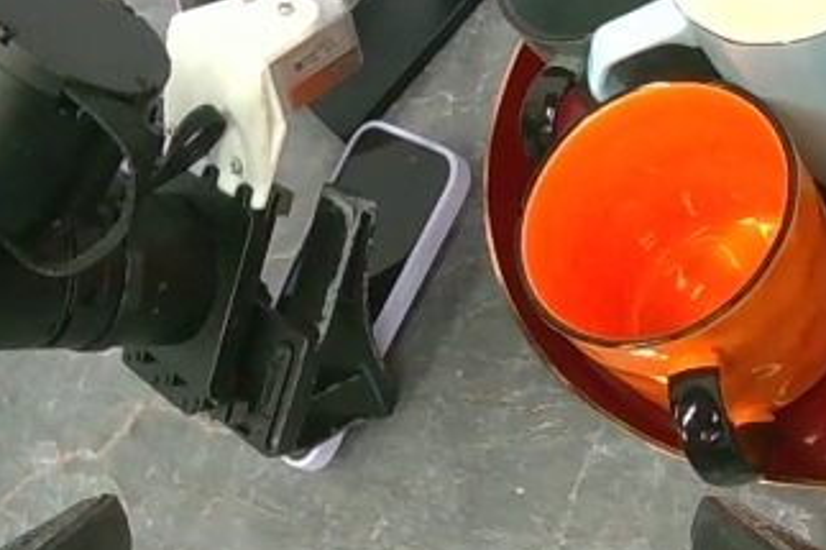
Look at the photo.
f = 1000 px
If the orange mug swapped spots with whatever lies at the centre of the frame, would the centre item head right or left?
right
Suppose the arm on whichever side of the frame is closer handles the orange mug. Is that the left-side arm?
no
